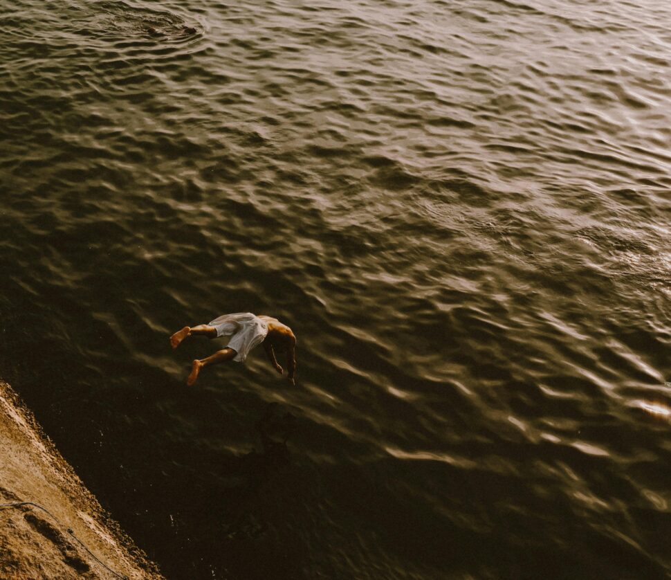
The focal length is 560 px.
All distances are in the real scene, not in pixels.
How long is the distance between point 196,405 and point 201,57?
11.8m

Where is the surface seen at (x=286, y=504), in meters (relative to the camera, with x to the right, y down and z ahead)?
(-0.55, 2.42, 6.36)

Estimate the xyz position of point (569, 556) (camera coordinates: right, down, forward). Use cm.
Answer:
(254, 289, 613)

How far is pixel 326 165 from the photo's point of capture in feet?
39.1

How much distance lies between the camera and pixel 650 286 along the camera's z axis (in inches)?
374

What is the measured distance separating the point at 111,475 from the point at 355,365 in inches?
135

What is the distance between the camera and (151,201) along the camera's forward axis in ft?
35.2

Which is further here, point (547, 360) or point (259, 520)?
point (547, 360)

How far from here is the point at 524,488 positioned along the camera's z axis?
22.1ft

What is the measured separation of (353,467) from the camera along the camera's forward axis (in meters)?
6.80

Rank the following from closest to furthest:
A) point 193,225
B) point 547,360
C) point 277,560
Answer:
point 277,560, point 547,360, point 193,225

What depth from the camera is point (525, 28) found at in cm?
1923

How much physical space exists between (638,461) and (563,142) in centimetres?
861

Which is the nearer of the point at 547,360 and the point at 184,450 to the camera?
the point at 184,450

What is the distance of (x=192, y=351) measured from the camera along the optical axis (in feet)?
26.6

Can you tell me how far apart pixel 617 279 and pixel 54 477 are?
8.85m

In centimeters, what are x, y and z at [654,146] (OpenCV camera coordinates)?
(765, -345, 1356)

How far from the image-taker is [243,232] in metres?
10.3

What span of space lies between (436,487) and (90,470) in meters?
3.98

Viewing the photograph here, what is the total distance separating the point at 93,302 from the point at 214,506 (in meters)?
4.02

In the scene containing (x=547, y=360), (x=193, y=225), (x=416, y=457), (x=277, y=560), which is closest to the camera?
(x=277, y=560)

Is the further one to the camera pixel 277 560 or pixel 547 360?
pixel 547 360

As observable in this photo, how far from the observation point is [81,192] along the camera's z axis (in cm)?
1076
